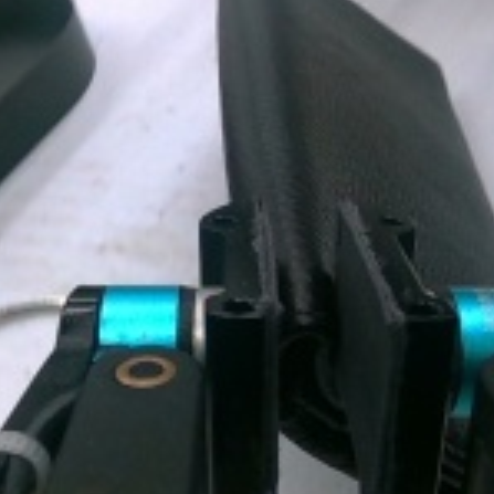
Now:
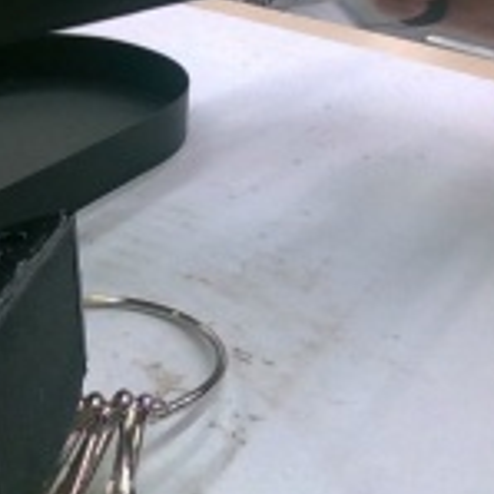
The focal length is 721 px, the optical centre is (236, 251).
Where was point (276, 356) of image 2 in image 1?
hidden
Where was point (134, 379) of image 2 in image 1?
hidden
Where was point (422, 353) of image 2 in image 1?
hidden
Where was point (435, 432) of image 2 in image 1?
hidden
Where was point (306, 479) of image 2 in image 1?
hidden
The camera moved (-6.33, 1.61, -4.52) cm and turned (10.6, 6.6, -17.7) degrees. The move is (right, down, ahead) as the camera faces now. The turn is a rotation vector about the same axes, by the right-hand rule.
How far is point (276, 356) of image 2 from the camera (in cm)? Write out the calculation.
Match in image 1: hidden, so can't triangulate
Estimated depth: about 25.9 cm
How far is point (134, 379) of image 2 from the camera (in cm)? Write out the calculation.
Match in image 1: hidden, so can't triangulate
Estimated depth: about 24.4 cm
